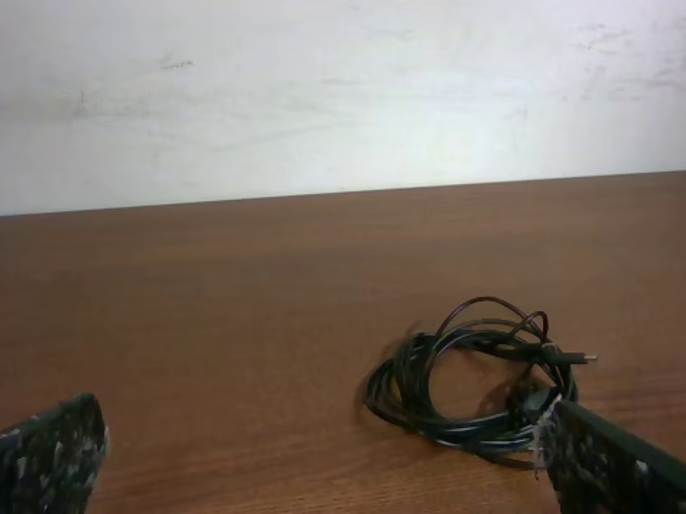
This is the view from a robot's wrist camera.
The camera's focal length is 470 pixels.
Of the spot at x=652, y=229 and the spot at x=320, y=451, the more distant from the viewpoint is the spot at x=652, y=229.
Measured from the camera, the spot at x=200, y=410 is 310 millimetres away.
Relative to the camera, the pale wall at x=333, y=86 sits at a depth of 576 millimetres.
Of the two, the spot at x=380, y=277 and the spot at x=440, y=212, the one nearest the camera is the spot at x=380, y=277.
